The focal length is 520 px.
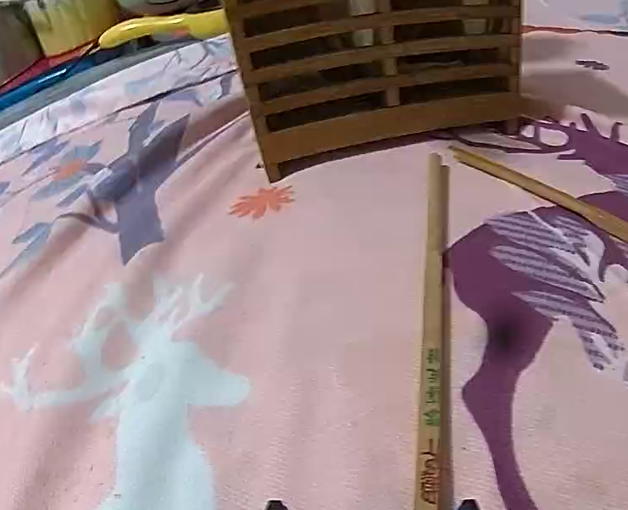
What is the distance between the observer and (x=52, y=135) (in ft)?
1.364

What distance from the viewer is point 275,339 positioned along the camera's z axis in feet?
0.564

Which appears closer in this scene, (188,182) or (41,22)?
(188,182)

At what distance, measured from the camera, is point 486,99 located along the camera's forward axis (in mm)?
262

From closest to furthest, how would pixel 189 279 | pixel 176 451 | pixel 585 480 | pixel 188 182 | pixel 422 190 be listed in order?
pixel 585 480 < pixel 176 451 < pixel 189 279 < pixel 422 190 < pixel 188 182

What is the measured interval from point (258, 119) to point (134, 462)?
167mm

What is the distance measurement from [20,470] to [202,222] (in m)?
0.134

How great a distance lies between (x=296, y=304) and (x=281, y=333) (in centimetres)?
1.4

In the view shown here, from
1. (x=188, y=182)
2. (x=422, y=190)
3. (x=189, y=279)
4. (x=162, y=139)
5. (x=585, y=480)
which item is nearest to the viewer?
(x=585, y=480)

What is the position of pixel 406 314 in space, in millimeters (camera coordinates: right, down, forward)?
(31, 20, 171)

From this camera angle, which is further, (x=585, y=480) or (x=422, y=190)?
(x=422, y=190)

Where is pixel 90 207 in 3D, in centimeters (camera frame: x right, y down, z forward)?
(-12.3, -3.2, 27.2)

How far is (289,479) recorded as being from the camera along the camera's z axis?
130 mm

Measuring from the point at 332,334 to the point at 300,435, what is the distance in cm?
3.9

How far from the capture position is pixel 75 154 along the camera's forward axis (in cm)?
35.6

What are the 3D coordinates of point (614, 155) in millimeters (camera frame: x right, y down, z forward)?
(150, -60, 235)

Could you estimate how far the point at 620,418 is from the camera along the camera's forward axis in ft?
0.411

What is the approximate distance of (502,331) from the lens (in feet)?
0.520

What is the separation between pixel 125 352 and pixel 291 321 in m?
0.062

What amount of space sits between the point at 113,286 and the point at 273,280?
0.073 metres

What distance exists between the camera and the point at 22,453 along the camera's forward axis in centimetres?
15.2

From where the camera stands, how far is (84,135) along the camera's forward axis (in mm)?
386

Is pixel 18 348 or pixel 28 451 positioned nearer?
pixel 28 451
